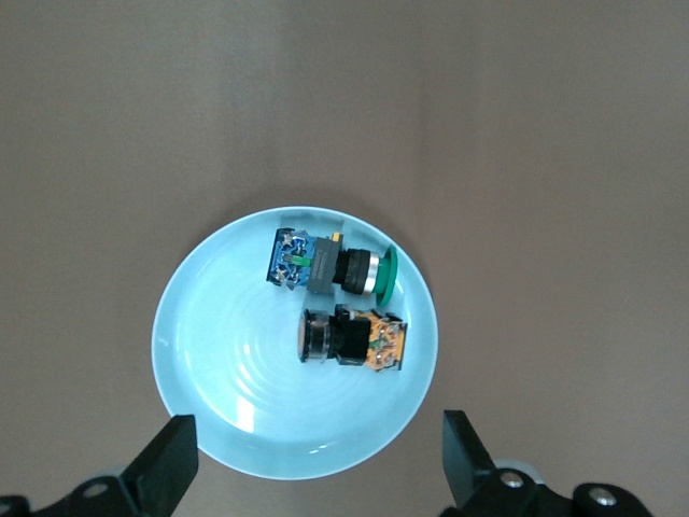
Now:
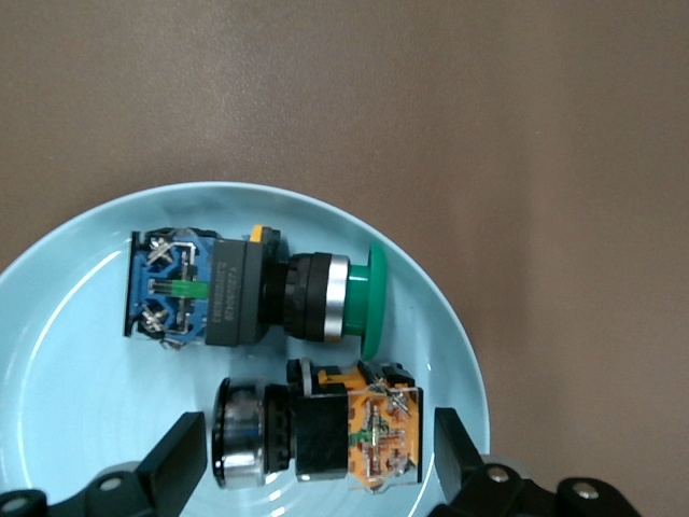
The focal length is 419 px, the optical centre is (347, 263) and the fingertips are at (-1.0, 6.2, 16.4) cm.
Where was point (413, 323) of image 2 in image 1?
[404, 291]
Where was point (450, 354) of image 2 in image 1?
[422, 308]
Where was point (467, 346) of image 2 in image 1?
[431, 306]
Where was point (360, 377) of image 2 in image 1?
[374, 315]
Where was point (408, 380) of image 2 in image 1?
[399, 319]
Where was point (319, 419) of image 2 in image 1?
[356, 332]
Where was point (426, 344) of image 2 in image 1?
[410, 303]
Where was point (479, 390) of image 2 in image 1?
[434, 329]
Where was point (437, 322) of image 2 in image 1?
[417, 292]
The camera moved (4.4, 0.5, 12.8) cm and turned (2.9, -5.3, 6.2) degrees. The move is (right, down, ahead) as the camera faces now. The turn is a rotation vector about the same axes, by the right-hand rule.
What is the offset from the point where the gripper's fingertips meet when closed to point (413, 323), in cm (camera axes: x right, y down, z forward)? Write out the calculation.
Same point in image 1: (404, 291)
Lens distortion: small
Corrected for the turn = (404, 291) rotated by (-2.9, 5.3, -6.2) degrees = (448, 304)
Disparity in x = 448 - 413 = 35 px
Pixels from centre = 448 - 347 = 101 px
Depth = (focal length × move right - pixels from centre × move ahead) / disparity = (419 × 4.4 - 101 × 12.8) / 35 = (1843.6 - 1292.8) / 35 = 550.8 / 35 = 15.7 cm
Right of the camera = (x - centre x) × depth / focal length = (413 - 347) × 15.7 / 419 = 2.5 cm
Down from the camera = (y - centre y) × depth / focal length = (323 - 263) × 15.7 / 419 = 2.2 cm
Offset = (right, down, depth) - fingertips = (2.5, 2.2, 15.7) - (-1.0, 6.2, 16.4) = (3.5, -4.0, -0.7) cm
Would closing now pinch that exact spot? no
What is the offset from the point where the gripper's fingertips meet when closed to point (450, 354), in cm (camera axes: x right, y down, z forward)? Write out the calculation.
Same point in image 1: (422, 308)
Lens distortion: small
Corrected for the turn = (422, 308) rotated by (-2.9, 5.3, -6.2) degrees = (469, 320)
Disparity in y = 320 - 354 = -34 px
Pixels from centre = 320 - 263 = 57 px
Depth = (focal length × move down - pixels from centre × move ahead) / disparity = (419 × 0.5 - 57 × 12.8) / (-34) = (209.5 - 729.6) / (-34) = -520.1 / (-34) = 15.3 cm
Right of the camera = (x - centre x) × depth / focal length = (450 - 347) × 15.3 / 419 = 3.8 cm
Down from the camera = (y - centre y) × depth / focal length = (354 - 263) × 15.3 / 419 = 3.3 cm
Offset = (right, down, depth) - fingertips = (3.8, 3.3, 15.3) - (-1.0, 6.2, 16.4) = (4.8, -2.9, -1.1) cm
Would closing now pinch that exact spot? no
